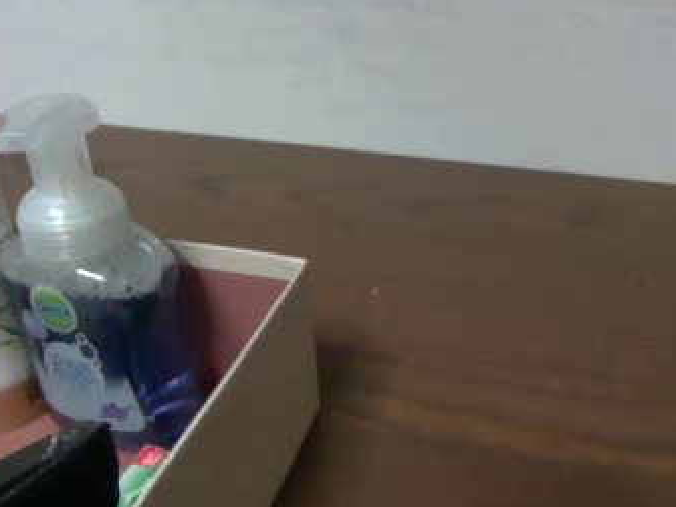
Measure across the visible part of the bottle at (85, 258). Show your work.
True span ≈ 15.3 cm
Opposite edges: (33, 97), (145, 443)
Span in the image = √((145 - 33)² + (443 - 97)²) = 364 px
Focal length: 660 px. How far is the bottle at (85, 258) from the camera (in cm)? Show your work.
Depth = focal length · true span / span in the image = 660 · 15.3 / 364 = 27.7 cm
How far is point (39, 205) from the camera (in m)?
0.25
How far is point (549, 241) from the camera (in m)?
0.50
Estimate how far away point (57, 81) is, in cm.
67.8
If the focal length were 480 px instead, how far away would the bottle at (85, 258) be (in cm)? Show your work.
Depth = focal length · true span / span in the image = 480 · 15.3 / 364 = 20.2 cm
